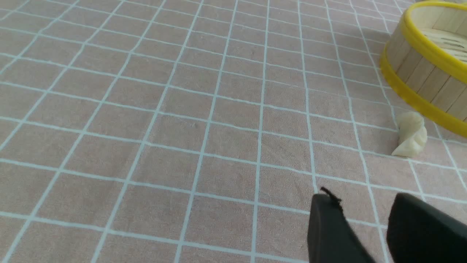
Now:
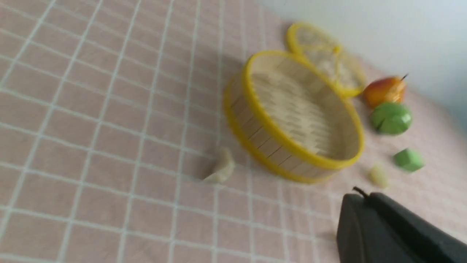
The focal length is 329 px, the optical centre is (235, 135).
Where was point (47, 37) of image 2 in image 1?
[197, 40]
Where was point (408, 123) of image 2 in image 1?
out of view
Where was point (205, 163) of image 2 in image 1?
[386, 136]
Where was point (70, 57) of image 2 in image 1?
[222, 54]
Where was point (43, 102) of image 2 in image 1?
[207, 94]
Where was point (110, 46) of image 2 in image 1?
[253, 40]
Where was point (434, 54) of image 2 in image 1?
out of view
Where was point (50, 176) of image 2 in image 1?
[229, 158]
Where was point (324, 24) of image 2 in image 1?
out of view
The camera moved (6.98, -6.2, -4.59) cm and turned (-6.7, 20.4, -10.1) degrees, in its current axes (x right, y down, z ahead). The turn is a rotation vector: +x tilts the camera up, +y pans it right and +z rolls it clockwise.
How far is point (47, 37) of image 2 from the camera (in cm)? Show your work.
Match in image 1: (197, 40)
Lens distortion: small
With the camera's turn undone = (197, 40) rotated by (6.7, -20.4, 10.1) degrees = (88, -34)
Parallax in y = -34 − 37 = -71 px
Pixels from centre = -34 − 135 = -169 px
Depth = (focal length × move down − pixels from centre × move ahead) / parallax = (329 × (-6.2) − (-169) × (-4.59)) / (-71) = (-2039.8 − 775.71) / (-71) = -2815.51 / (-71) = 39.7 cm
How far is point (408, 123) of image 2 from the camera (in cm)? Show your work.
Match in image 1: out of view, so can't triangulate
Estimated depth ≈ 67.7 cm
